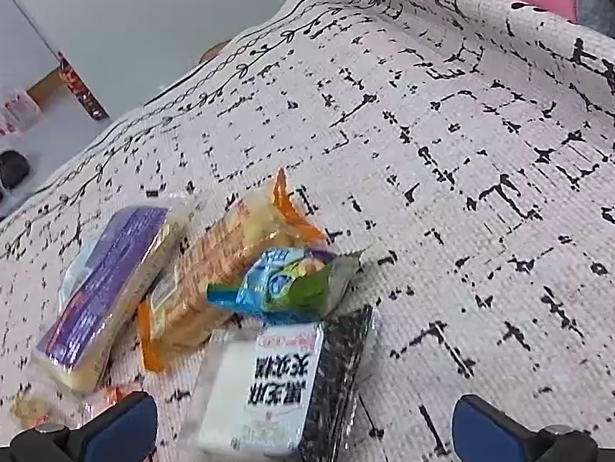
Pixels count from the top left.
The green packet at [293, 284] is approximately 0.029 m in width.
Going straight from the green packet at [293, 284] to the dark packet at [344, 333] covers 0.025 m.
